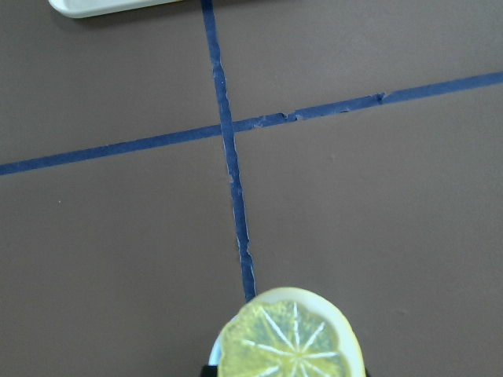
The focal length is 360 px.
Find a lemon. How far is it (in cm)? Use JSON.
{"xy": [288, 333], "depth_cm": 14.3}
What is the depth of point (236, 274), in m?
0.28
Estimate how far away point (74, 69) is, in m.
0.33
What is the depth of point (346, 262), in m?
0.28
